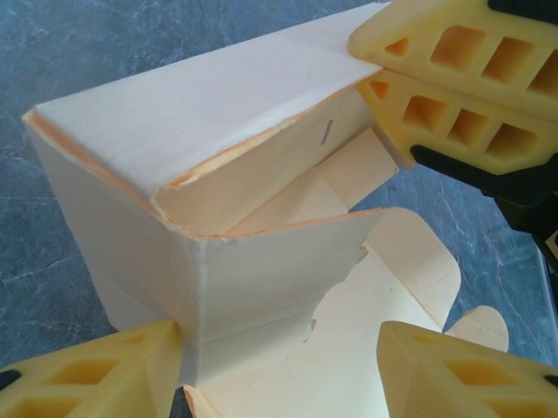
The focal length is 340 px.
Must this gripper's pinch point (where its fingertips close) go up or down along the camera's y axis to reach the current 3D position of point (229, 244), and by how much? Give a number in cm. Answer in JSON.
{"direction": "up", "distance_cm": 2.8}

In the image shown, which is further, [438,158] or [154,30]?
[154,30]

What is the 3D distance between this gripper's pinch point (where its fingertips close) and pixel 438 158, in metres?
0.071

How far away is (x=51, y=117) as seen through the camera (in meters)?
0.064

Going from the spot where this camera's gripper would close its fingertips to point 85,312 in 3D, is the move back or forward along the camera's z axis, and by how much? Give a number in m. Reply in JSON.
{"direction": "forward", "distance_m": 0.045}

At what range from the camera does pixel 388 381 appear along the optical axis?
0.086 meters

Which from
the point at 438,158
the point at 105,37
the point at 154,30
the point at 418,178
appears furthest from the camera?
the point at 418,178

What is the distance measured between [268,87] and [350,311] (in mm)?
163

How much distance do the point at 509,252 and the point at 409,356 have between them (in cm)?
37.5

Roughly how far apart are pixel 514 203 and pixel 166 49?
0.220m

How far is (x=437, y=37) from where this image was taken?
8.6cm

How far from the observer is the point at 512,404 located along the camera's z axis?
0.058 metres

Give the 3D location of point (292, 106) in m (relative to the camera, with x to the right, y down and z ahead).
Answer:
(0.004, -0.023, 0.075)

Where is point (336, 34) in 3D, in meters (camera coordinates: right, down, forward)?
(0.020, -0.058, 0.112)

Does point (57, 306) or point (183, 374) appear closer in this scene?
point (183, 374)

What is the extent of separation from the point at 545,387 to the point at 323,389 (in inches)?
5.26

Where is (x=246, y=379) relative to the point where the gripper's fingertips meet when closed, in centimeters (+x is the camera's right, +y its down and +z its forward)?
(-1.4, 4.4, 6.5)

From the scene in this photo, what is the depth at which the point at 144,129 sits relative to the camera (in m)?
0.061

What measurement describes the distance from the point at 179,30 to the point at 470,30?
21.4cm

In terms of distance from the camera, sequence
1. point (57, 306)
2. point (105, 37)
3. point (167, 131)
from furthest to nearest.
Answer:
1. point (105, 37)
2. point (57, 306)
3. point (167, 131)

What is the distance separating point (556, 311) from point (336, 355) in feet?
1.067

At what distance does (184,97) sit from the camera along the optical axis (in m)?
0.070

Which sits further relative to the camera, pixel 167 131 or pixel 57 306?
pixel 57 306

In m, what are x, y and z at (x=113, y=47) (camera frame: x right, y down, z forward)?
(-0.097, -0.098, 0.206)

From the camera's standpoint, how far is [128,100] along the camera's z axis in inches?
2.60

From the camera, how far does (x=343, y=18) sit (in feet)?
0.408

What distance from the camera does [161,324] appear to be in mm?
86
